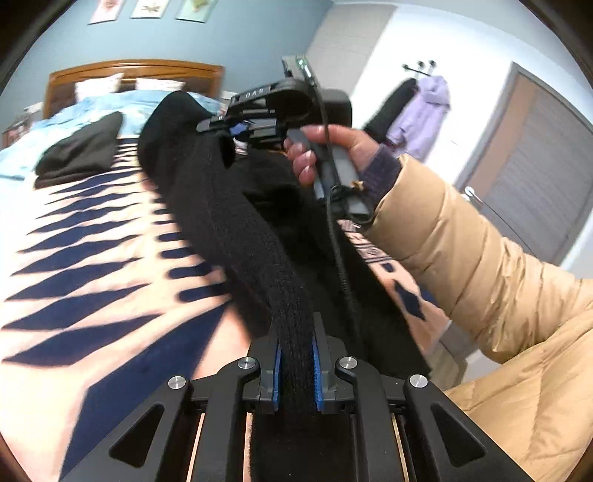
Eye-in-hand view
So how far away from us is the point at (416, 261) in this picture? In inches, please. ~9.0in.
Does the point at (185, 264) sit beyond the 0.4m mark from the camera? No.
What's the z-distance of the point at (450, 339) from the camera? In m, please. ~1.225m.
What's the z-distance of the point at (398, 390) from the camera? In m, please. ~0.067m.
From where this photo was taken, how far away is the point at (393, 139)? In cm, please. ~132.1cm.
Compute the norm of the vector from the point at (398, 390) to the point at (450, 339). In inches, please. ~63.2in.
